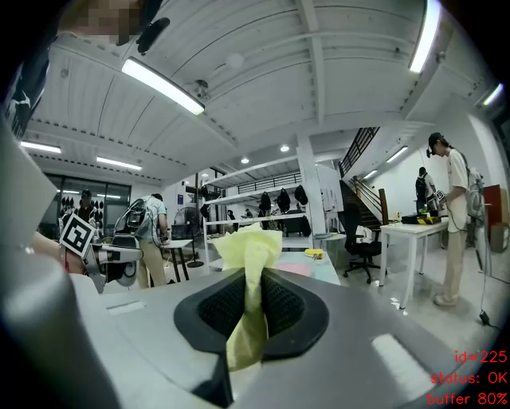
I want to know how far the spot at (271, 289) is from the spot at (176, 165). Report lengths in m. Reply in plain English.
4.17 m
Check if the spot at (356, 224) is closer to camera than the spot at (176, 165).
yes
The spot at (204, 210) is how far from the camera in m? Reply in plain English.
The depth is 2.29 m.
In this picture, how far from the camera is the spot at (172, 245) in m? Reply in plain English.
About 1.34 m.
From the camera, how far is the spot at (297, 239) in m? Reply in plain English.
Around 1.84 m.
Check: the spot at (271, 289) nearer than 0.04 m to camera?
no
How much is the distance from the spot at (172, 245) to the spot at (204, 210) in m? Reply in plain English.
Looks like 1.05 m.
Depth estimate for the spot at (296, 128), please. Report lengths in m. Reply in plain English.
Roughly 2.16 m.
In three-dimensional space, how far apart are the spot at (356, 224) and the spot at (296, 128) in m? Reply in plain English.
Roughly 2.12 m in a straight line.
